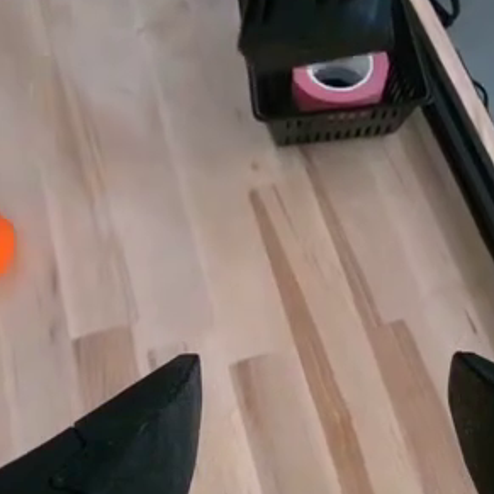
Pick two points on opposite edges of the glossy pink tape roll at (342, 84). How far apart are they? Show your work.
Actual size ≈ 6.1 cm
Edges: (294, 91), (388, 76)
Apparent size = √((388 − 294)² + (91 − 76)²) = 95 px
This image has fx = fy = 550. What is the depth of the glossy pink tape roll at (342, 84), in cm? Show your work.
Distance = focal length × actual size ÷ apparent size = 550 × 6.1 ÷ 95 = 35.3 cm
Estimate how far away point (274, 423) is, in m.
0.327
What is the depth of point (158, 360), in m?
0.340
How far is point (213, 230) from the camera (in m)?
0.370
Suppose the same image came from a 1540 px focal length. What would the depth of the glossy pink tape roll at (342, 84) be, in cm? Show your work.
Distance = focal length × actual size ÷ apparent size = 1540 × 6.1 ÷ 95 = 98.9 cm
